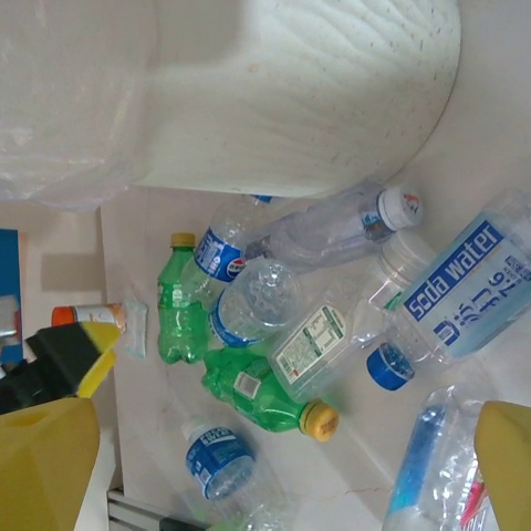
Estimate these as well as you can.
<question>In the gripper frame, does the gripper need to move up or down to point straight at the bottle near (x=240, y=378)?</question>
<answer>You'd move down.</answer>
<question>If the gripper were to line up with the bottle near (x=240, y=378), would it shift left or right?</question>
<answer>Left, no doubt.</answer>
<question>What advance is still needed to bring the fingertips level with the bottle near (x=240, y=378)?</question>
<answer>The bottle near (x=240, y=378): 250 millimetres.</answer>
